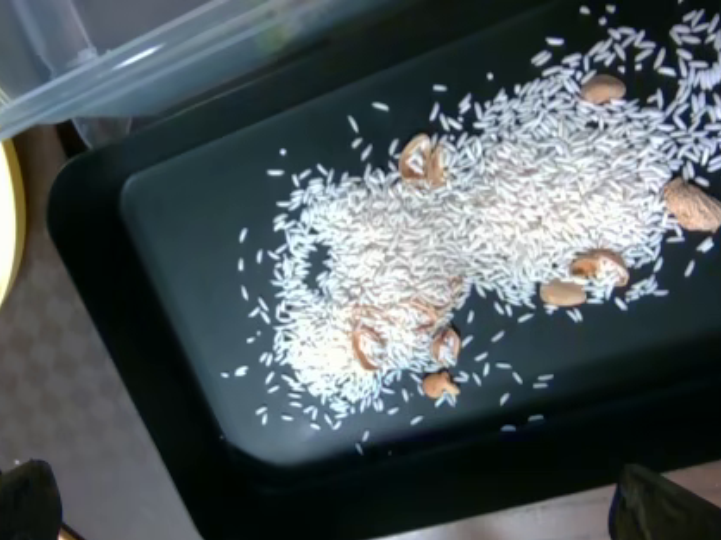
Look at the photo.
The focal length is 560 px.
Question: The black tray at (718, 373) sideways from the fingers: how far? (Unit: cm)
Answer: right 16.6

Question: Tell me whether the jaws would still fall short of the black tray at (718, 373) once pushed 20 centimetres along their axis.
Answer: No

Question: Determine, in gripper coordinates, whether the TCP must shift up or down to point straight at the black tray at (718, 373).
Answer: down

